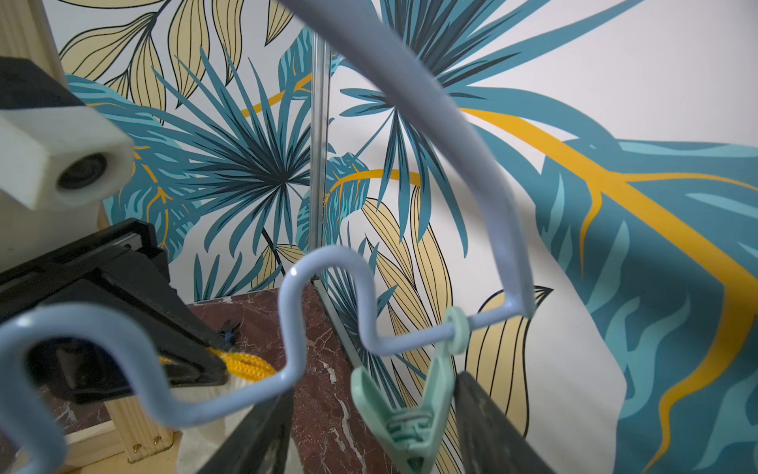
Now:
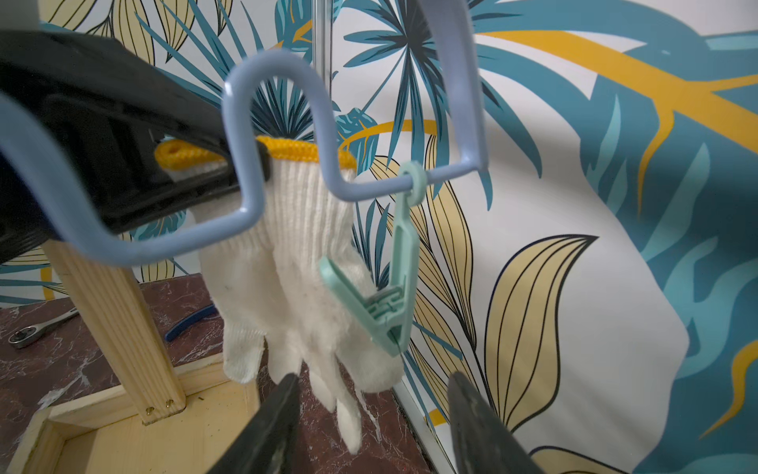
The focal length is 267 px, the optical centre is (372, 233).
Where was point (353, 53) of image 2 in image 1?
[348, 105]
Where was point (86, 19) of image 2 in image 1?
[106, 72]
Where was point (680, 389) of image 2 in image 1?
[623, 428]
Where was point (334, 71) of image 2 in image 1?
[331, 118]
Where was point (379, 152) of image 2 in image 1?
[370, 194]
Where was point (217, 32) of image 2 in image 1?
[225, 83]
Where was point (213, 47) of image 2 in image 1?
[221, 96]
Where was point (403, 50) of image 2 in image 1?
[391, 110]
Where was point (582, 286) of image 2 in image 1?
[542, 332]
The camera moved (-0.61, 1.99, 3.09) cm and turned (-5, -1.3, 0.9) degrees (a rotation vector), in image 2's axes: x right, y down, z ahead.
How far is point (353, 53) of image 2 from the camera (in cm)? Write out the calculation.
Match in image 1: (348, 105)
Lens distortion: small, but non-square pixels can throw off triangulation
Depth ≈ 48.8 cm
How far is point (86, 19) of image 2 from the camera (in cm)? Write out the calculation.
Match in image 1: (106, 72)
Lens distortion: small, but non-square pixels can throw off triangulation
Depth ≈ 42.3 cm
